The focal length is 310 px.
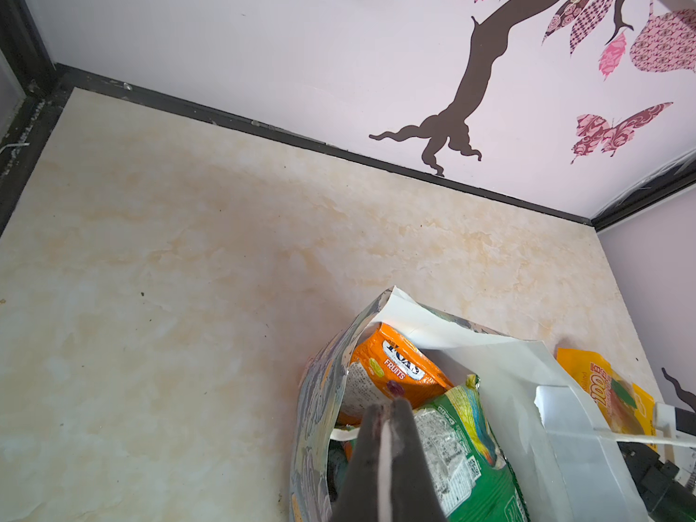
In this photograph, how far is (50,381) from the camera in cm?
33.0

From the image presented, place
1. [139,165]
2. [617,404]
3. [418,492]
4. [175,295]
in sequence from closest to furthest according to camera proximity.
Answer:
[418,492], [175,295], [139,165], [617,404]

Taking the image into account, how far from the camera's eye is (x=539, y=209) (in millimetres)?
772

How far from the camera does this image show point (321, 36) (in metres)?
0.42

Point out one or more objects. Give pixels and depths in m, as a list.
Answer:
- green packet (473, 463): 0.214 m
- orange packet (396, 366): 0.244 m

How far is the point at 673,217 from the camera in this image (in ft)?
2.19

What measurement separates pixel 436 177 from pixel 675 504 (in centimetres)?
58.1

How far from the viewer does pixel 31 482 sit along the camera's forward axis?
11.97 inches

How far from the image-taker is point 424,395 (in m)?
0.25

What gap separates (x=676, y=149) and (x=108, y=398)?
3.525 feet

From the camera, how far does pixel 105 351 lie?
1.151ft

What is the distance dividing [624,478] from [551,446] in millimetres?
41

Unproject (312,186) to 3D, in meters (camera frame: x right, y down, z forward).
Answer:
(-0.053, -0.114, 0.512)

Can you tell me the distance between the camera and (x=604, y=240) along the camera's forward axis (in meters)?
0.81

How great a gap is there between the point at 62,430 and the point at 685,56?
926 mm

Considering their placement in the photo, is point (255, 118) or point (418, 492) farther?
point (255, 118)

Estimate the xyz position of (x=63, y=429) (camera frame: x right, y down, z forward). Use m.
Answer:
(-0.251, 0.139, 0.321)

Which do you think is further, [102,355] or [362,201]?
[362,201]
